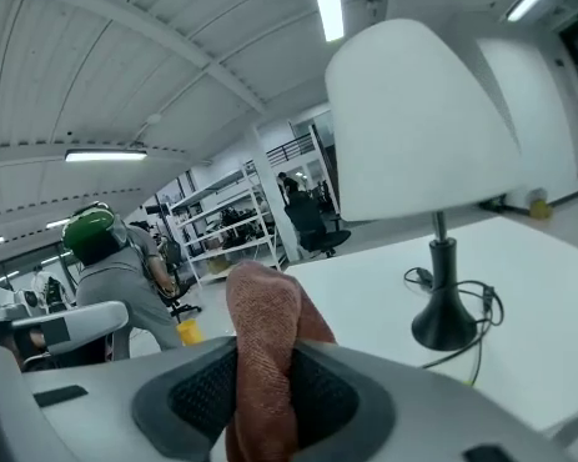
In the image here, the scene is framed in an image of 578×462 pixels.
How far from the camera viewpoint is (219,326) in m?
1.932

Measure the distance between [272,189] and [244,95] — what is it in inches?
60.43

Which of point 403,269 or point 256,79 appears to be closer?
point 403,269

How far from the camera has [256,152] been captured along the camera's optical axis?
3.213 metres

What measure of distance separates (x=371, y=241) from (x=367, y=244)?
3.50 inches

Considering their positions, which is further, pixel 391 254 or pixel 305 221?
pixel 305 221

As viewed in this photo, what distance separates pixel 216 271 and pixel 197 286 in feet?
2.088

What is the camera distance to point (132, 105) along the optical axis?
1652mm

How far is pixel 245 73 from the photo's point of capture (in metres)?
2.085

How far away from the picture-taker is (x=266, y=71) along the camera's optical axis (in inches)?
86.93

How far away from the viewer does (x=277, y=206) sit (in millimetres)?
3271

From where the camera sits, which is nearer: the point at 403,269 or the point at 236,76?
the point at 403,269

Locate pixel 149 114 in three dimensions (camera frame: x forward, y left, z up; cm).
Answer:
(196.4, 184.0, 164.9)

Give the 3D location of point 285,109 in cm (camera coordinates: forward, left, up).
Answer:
(297.8, 2.2, 208.3)

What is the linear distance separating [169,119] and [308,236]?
2670mm

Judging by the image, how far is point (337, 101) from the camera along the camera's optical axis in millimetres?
192

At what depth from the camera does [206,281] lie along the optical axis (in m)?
3.765
